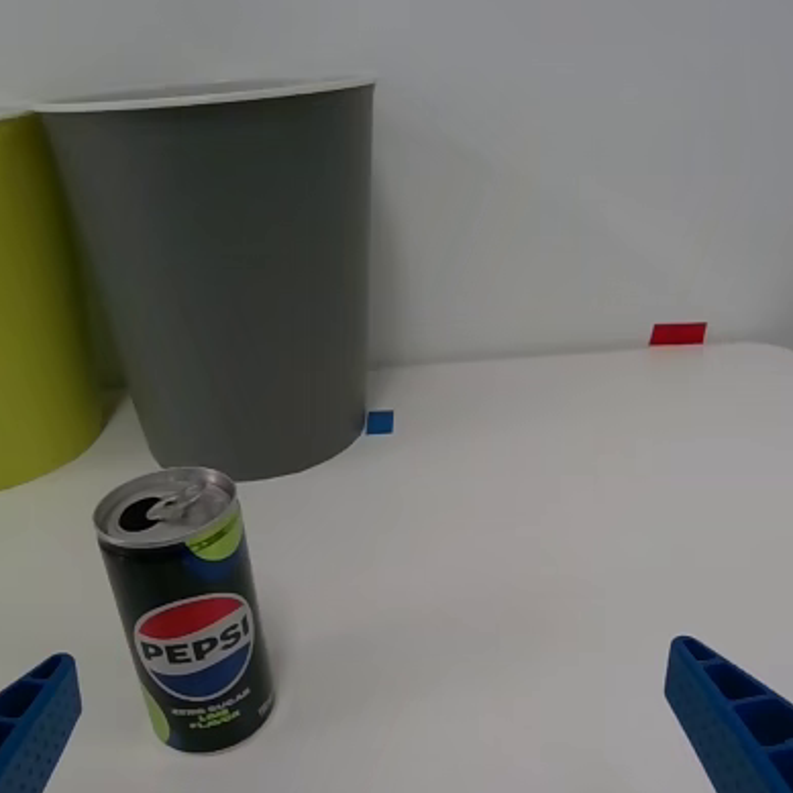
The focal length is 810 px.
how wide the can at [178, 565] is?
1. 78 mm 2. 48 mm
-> 2. 48 mm
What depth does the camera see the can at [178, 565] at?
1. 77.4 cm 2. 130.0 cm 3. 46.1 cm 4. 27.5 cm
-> 4. 27.5 cm
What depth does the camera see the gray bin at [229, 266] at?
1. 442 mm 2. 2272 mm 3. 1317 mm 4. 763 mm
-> 1. 442 mm
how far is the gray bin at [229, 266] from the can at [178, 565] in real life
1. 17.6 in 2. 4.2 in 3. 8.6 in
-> 3. 8.6 in
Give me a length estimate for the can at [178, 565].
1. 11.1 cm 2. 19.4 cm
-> 1. 11.1 cm
